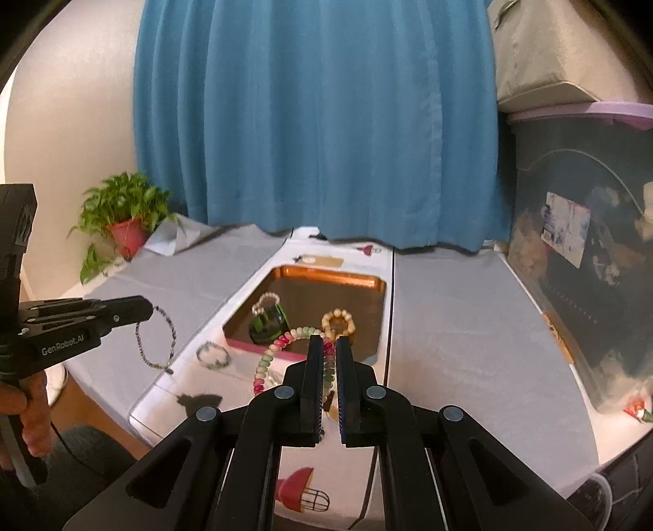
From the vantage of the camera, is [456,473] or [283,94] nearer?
[456,473]

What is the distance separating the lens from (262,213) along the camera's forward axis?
0.762m

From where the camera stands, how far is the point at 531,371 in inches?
10.80

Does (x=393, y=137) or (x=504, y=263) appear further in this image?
(x=504, y=263)

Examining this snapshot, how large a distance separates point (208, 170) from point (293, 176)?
11.15 inches

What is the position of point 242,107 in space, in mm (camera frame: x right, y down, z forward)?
(-269, -534, 630)

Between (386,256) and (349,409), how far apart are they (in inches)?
23.65

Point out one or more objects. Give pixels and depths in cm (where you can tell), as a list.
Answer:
- green bead bracelet [212, 354]
- pink-and-green bead bracelet [276, 348]
- potted plant [127, 229]: 60.7 cm
- purple lid [587, 110]
- blue curtain [318, 123]: 58.2 cm
- chain bracelet [157, 343]

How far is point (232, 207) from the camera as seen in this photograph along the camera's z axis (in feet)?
2.603

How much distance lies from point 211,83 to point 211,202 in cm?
40.8

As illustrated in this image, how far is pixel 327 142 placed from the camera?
1.878 feet

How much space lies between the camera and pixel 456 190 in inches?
22.42

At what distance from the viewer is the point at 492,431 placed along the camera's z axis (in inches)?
8.41

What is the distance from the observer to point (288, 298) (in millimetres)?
492

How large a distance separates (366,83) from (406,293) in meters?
0.520

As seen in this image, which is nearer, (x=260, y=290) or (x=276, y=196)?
(x=260, y=290)

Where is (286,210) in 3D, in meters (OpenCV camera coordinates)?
(-0.126, -0.201, 0.747)

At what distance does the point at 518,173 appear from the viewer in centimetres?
49.0
